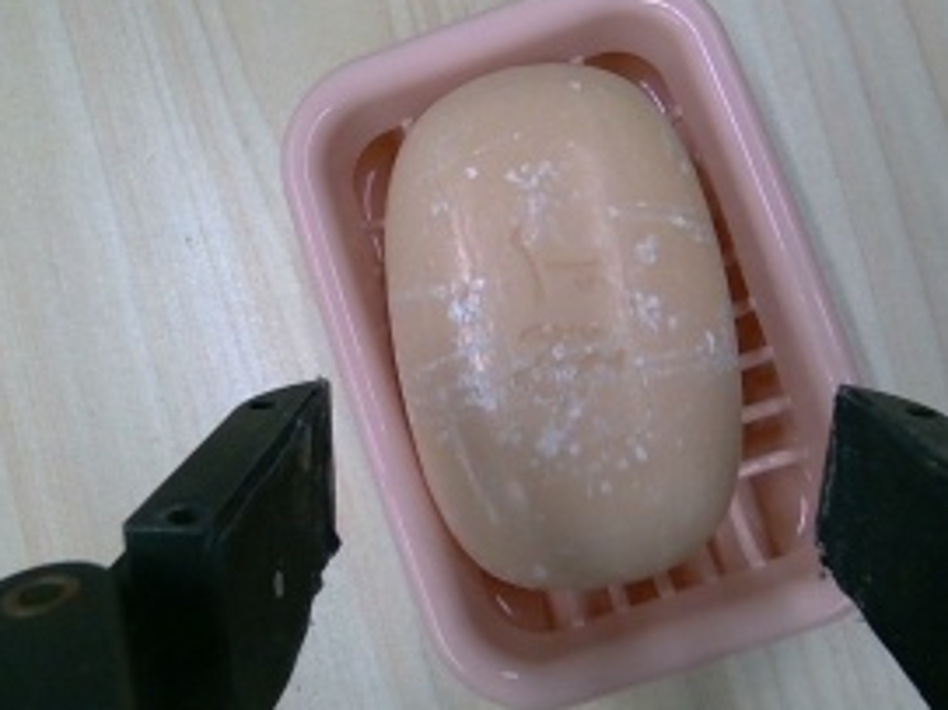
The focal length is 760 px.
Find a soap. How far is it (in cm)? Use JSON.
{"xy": [557, 316], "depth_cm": 12.1}
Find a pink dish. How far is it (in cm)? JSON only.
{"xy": [341, 113], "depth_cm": 13.9}
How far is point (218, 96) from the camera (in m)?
0.177
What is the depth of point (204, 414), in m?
0.172
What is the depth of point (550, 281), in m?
0.122
